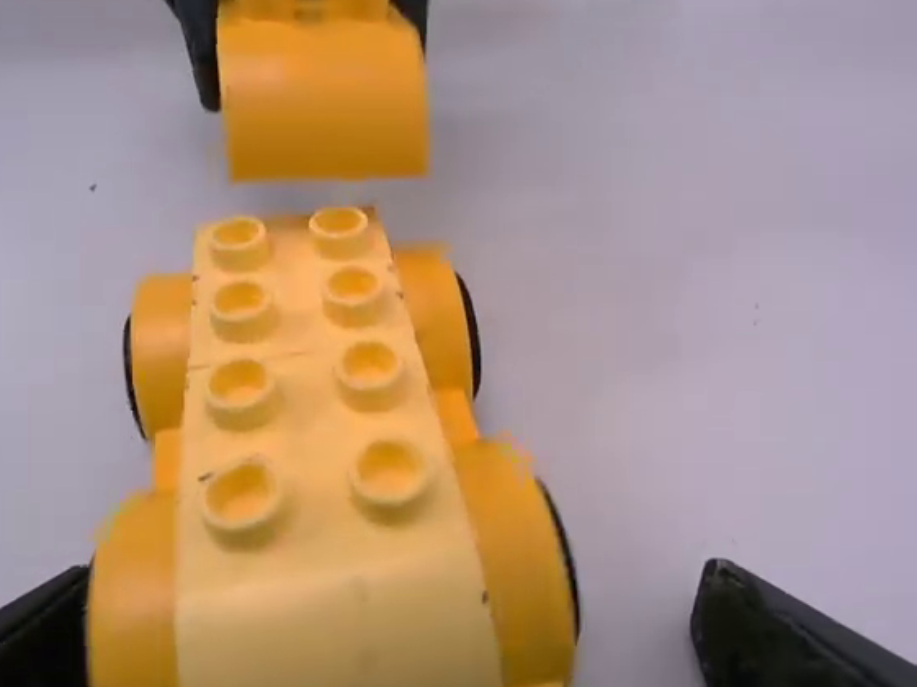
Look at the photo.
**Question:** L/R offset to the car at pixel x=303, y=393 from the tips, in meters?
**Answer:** Left by 0.013 meters

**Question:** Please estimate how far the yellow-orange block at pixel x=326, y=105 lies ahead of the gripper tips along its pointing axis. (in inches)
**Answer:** Roughly 1.4 inches

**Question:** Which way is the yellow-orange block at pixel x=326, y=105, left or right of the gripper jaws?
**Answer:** Left

